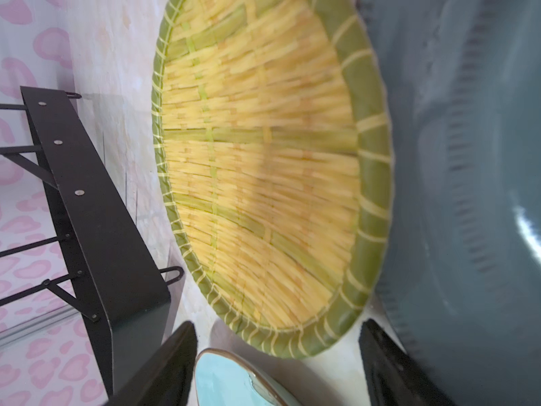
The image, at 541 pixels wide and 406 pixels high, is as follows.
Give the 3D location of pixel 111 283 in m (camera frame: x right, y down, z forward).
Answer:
(-0.139, 0.067, 0.204)

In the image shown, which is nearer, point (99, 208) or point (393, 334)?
point (393, 334)

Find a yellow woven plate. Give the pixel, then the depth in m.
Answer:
[259,176], 0.118 m

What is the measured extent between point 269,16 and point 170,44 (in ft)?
0.256

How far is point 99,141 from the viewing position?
0.374m

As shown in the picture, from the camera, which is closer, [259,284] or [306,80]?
[306,80]

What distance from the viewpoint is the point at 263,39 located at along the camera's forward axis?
0.093m

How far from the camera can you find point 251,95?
0.109 metres

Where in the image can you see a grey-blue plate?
[498,210]

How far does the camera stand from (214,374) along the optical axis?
0.202 meters

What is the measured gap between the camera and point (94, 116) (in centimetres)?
36.8

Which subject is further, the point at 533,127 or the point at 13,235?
the point at 13,235

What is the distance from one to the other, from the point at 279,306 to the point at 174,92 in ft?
0.458

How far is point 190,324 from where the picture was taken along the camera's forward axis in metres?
0.091

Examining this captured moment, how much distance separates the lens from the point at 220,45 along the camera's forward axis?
4.40 inches

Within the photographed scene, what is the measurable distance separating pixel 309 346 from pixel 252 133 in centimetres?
9.5

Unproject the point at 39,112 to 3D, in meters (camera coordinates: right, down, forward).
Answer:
(-0.318, -0.118, 0.324)

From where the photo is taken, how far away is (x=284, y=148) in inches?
3.96

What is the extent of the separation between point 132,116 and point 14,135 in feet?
1.235
